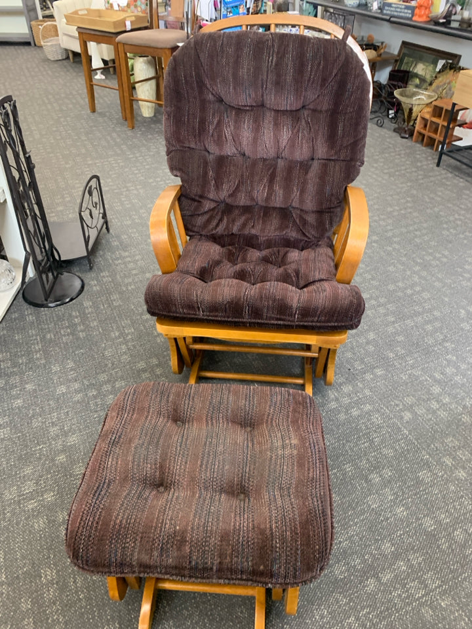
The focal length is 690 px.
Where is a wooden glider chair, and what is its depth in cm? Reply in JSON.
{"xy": [263, 195], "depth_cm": 213.2}
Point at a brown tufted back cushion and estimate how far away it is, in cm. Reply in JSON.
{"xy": [265, 135], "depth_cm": 210.1}
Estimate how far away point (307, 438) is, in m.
1.648
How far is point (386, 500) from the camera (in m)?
1.843
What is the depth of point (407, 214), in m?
2.812
